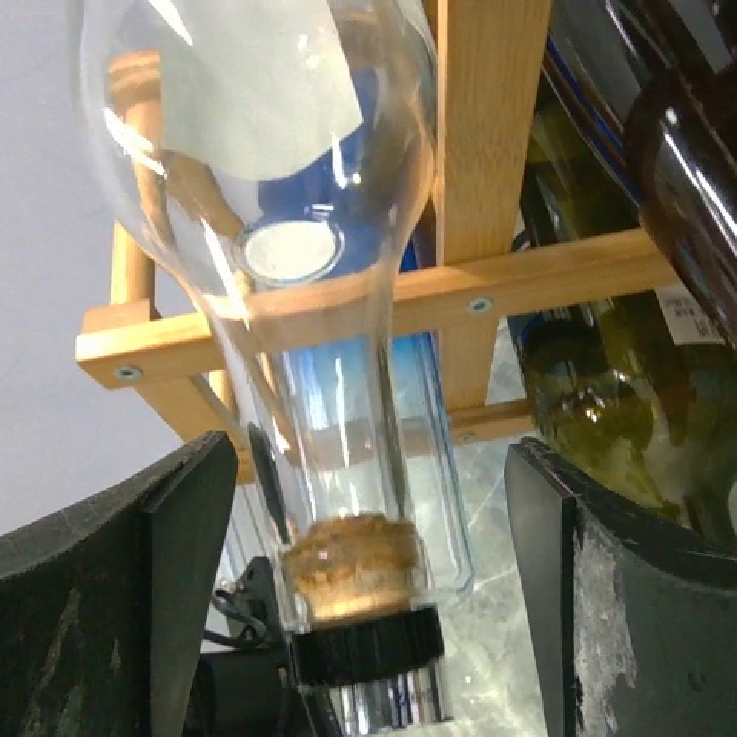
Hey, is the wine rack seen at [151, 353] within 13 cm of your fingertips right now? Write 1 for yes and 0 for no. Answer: 1
